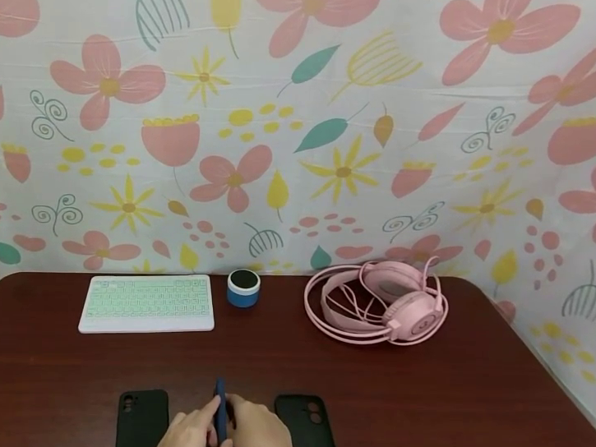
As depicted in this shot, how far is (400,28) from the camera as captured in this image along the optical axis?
0.505 m

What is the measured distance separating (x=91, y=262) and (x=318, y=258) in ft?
1.533

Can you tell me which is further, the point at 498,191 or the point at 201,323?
the point at 498,191

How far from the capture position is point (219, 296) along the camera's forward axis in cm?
78.6

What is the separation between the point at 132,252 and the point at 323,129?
440 mm

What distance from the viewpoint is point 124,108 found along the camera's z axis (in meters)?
0.507

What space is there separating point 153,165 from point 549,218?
2.292ft

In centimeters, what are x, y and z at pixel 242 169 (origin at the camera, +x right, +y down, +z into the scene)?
(-9.0, -9.7, 62.9)

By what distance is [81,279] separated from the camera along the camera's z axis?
2.450 ft

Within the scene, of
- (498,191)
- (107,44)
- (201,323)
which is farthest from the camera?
(498,191)

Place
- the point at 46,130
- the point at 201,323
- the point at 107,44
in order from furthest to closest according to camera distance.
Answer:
1. the point at 201,323
2. the point at 46,130
3. the point at 107,44

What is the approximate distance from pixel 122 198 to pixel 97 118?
163 mm

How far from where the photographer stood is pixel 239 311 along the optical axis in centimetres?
77.2

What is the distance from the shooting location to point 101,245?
695mm

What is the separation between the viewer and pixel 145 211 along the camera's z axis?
0.649m

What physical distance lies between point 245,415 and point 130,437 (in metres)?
0.173

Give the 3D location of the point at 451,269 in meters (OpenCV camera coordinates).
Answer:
(0.312, 0.106, 0.942)

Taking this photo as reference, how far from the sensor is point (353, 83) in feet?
1.830

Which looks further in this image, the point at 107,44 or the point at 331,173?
the point at 331,173

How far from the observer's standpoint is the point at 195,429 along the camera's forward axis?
1.437ft

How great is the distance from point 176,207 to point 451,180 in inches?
17.87

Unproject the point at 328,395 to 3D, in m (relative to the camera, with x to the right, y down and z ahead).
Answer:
(0.042, 0.295, 0.643)

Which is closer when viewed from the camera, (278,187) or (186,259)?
(278,187)
